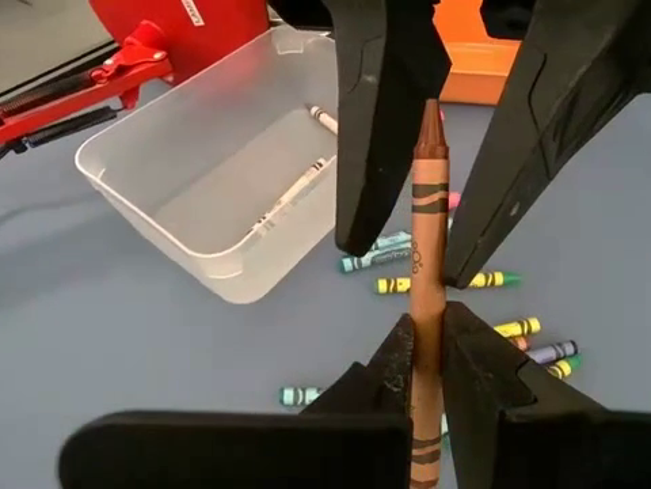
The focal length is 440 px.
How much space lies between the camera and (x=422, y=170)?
0.10 metres

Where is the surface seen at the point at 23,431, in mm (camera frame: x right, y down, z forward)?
(-155, 96, 239)

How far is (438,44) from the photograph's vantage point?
13.2 centimetres

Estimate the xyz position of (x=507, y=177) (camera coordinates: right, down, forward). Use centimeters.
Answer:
(3.7, -1.4, 8.7)

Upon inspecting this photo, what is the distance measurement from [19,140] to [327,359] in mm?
245

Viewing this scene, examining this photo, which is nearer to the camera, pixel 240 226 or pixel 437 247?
pixel 437 247

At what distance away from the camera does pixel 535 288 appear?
0.857 ft

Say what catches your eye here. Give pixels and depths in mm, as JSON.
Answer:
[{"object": "brown crayon", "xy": [425, 232], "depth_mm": 97}, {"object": "wrapped shaft", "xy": [425, 333], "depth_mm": 92}]

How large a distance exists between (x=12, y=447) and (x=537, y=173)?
275 mm

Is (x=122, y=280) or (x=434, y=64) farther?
(x=122, y=280)

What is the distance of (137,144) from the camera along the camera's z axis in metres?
0.29

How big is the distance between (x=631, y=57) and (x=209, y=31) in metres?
0.30

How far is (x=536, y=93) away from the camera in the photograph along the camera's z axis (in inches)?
3.32

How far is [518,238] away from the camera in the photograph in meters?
0.28

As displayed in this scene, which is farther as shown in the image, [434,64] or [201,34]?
[201,34]

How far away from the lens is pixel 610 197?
0.976 ft

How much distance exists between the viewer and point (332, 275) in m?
0.28

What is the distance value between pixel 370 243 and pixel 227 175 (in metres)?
0.24
